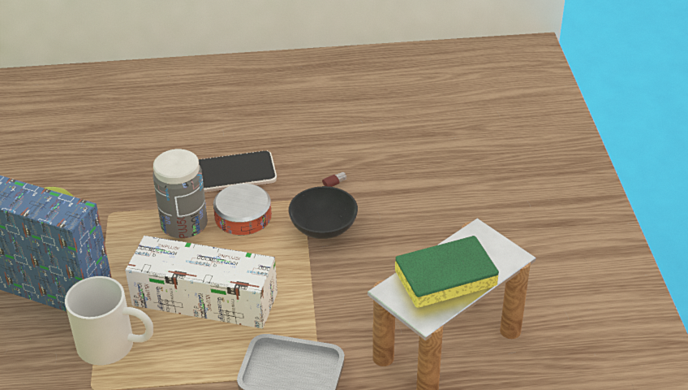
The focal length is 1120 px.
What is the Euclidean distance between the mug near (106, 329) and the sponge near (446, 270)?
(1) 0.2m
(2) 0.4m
(2) 0.4m
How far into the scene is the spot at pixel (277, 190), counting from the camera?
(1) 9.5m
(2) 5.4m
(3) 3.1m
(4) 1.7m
(4) 1.7m
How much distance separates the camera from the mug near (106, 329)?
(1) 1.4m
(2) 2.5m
(1) 1.4m
